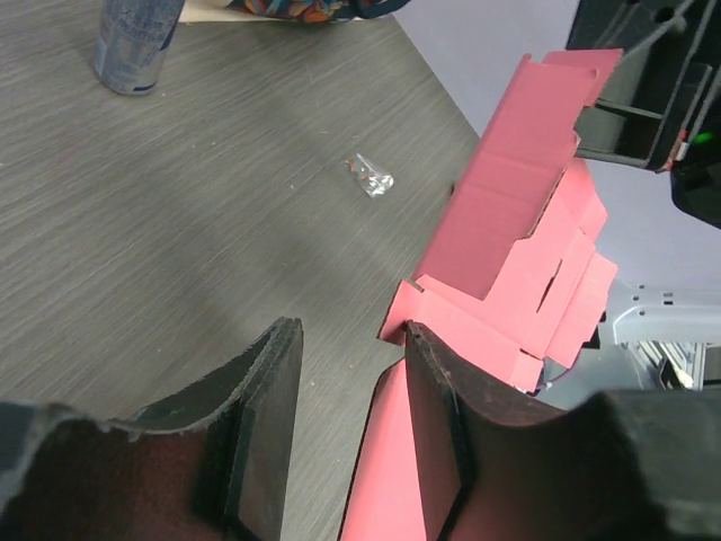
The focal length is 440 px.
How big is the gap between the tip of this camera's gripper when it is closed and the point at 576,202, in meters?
0.161

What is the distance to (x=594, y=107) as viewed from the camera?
0.192 m

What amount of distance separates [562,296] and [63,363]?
0.350 m

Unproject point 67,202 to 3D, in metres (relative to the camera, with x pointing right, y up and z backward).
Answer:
(-0.238, 0.057, -0.353)

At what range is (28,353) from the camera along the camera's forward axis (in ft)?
1.028

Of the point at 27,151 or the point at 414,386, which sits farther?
the point at 27,151

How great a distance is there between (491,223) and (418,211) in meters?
0.466

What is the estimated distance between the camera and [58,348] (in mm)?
324

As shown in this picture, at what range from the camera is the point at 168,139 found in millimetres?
417

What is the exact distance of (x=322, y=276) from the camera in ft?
1.566

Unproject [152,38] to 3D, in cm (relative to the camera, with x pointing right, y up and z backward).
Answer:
(-16.6, 18.5, -34.7)

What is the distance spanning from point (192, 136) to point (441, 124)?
0.390 meters

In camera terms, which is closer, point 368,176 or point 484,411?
point 484,411

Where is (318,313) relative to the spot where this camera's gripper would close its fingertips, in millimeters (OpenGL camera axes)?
(-42, -24, -312)

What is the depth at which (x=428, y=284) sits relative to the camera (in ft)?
0.497

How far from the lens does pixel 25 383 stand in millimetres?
308

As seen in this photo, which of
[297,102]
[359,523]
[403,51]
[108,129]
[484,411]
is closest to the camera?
[484,411]

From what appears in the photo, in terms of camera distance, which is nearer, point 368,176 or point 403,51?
point 368,176

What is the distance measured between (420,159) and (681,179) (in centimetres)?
36.8

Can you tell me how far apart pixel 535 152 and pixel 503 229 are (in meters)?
0.025

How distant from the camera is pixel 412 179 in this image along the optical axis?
60.5 cm

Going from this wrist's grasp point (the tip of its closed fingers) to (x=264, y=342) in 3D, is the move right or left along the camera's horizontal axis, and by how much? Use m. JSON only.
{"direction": "left", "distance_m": 0.022}

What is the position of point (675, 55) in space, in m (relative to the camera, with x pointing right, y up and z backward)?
(0.144, 0.100, -0.201)

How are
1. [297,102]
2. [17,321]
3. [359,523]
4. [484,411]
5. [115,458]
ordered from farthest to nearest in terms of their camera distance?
[297,102] > [17,321] > [359,523] > [484,411] > [115,458]

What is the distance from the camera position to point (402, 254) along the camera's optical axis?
0.556m

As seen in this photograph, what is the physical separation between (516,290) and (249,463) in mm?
177

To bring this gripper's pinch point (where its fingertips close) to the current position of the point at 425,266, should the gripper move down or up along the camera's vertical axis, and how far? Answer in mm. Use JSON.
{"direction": "up", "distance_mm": 20}
